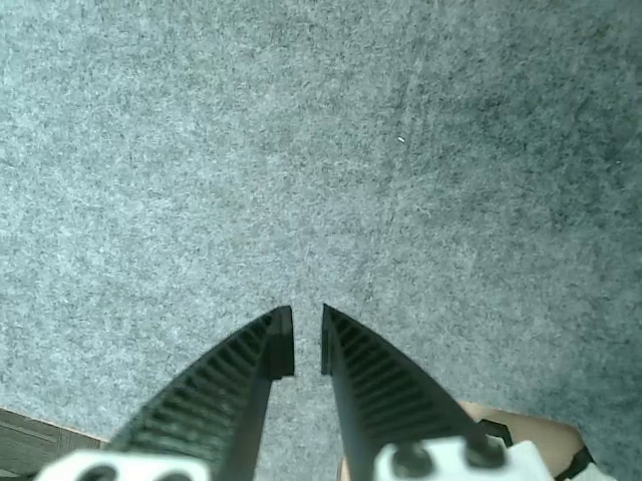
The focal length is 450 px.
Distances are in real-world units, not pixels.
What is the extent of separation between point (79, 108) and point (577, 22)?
0.834 ft

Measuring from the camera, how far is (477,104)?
0.718ft

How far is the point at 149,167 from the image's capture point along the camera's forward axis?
250 mm

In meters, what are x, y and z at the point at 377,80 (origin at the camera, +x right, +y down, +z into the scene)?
(0.029, -0.079, 0.224)

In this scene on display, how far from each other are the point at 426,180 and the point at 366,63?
6.5cm

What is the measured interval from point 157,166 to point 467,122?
0.540 ft

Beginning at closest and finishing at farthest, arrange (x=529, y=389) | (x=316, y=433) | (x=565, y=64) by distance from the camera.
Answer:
(x=565, y=64) → (x=529, y=389) → (x=316, y=433)

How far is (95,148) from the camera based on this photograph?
0.253 meters

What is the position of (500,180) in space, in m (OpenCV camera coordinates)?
(0.089, -0.030, 0.223)

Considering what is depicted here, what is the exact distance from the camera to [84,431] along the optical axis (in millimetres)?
286

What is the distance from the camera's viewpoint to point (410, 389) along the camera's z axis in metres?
0.098

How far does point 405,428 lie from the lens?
86 millimetres

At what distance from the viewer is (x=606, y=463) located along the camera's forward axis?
0.228 metres

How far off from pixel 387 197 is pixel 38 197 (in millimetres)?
201

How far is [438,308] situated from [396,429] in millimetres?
159

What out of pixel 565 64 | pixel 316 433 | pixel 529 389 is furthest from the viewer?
pixel 316 433

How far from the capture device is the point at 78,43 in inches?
9.58

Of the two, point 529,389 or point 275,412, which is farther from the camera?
point 275,412

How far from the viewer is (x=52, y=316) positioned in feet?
0.910

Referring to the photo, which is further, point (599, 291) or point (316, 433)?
point (316, 433)

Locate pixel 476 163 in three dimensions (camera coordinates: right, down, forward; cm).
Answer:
(7.8, -3.8, 22.3)

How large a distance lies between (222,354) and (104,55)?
20.3 centimetres
